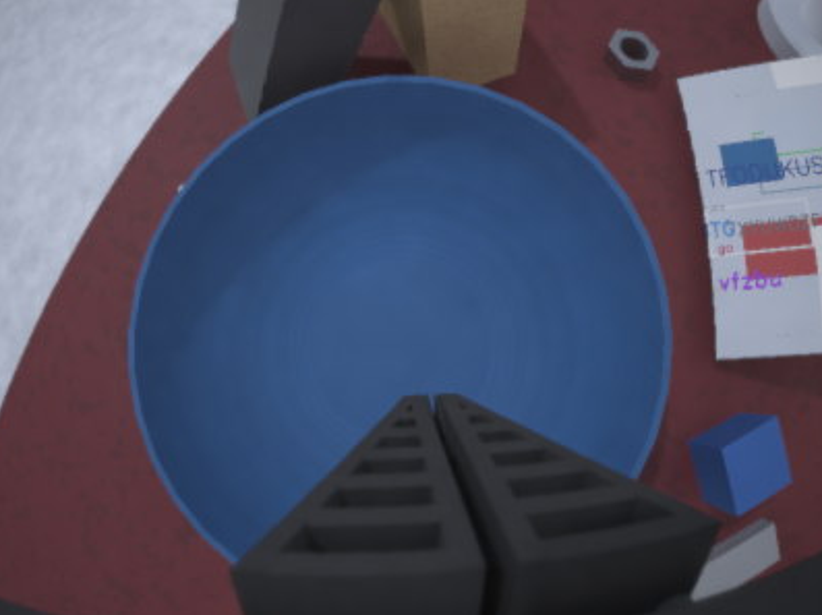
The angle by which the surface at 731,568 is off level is 0 deg.
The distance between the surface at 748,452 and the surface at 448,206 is 6.6 in.
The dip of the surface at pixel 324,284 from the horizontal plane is 9 deg.
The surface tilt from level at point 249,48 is 60 deg.
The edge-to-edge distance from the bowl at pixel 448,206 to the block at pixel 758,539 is 3.4 in.
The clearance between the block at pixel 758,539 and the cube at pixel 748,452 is 1.0 in.
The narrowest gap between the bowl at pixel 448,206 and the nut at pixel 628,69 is 3.7 in.
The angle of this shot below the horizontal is 80 deg.
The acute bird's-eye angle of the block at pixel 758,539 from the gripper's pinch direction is 18 deg.
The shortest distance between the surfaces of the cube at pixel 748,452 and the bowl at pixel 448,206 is 2.0 in.
